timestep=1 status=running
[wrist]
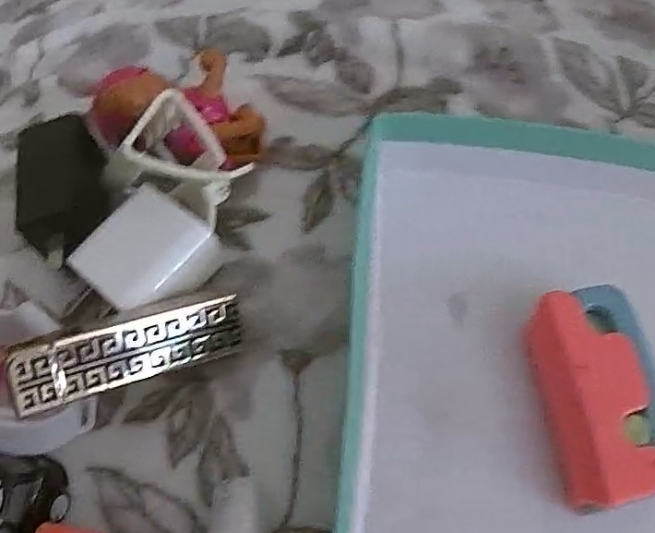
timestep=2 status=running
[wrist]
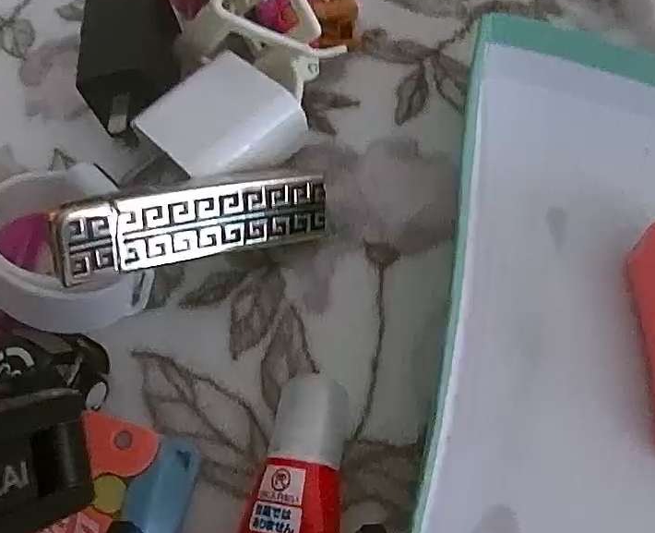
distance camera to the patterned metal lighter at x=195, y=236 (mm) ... 149
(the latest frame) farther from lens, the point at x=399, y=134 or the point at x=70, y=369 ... point at x=399, y=134
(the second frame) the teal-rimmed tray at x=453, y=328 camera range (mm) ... 131
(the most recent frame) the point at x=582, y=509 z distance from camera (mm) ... 135
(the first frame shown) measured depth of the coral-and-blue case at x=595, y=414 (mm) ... 149
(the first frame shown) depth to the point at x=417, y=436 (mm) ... 170
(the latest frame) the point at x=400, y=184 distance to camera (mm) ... 185
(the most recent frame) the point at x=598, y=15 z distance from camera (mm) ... 220
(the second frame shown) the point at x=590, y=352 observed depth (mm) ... 154
